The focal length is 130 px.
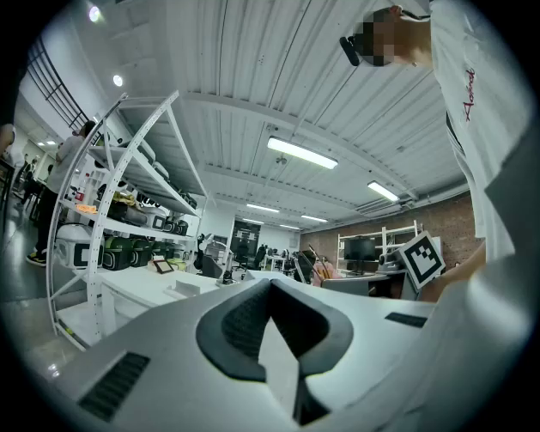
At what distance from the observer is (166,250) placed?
137.5 cm

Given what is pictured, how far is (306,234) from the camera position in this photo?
563.7 cm

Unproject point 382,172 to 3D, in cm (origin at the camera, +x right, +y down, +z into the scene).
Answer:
(220.5, -85.3, 199.1)

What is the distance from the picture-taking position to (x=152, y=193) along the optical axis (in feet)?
4.067

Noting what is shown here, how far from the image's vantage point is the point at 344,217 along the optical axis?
4.719 m

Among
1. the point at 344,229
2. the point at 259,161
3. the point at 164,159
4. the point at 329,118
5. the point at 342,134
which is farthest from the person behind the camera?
the point at 344,229

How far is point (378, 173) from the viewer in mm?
2310

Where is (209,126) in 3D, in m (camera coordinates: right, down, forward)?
(-1.055, -1.565, 1.880)

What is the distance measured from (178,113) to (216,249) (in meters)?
4.770

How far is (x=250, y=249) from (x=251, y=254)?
20.8 cm

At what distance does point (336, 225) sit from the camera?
4.763 meters

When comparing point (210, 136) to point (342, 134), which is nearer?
point (342, 134)

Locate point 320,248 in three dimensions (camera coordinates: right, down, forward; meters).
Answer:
(2.068, 1.342, 5.020)

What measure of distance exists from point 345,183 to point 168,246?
381.4 centimetres

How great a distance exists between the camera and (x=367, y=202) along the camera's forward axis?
3661 mm

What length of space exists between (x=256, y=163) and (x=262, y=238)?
9.522ft

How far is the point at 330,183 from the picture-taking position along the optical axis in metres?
3.101

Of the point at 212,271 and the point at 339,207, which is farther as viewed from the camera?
the point at 339,207

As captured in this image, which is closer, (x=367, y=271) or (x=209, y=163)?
(x=209, y=163)

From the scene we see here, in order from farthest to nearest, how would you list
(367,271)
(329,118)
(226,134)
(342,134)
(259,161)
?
(367,271) > (259,161) > (226,134) > (342,134) > (329,118)

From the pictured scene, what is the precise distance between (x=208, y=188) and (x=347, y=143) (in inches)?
167.23

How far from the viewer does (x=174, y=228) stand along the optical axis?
1.534 metres

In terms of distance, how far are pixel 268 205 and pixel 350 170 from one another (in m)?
3.019
